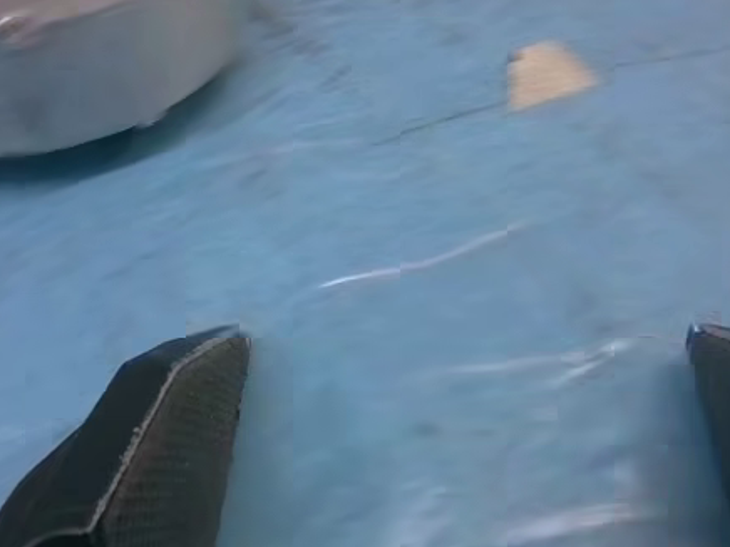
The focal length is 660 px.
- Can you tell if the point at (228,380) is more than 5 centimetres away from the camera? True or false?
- true
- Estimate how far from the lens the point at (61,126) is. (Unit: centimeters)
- 14.5 centimetres
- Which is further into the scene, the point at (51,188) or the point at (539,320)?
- the point at (51,188)
